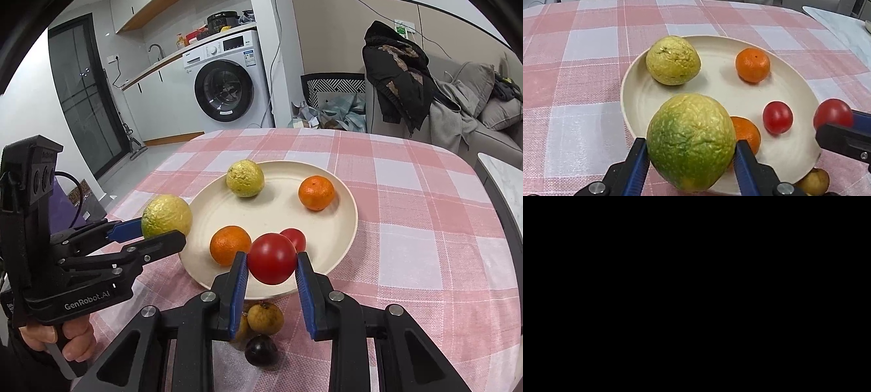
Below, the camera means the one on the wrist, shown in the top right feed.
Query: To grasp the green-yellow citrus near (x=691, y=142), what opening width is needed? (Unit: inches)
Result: 1.7
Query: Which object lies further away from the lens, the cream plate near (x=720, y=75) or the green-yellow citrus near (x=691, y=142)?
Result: cream plate
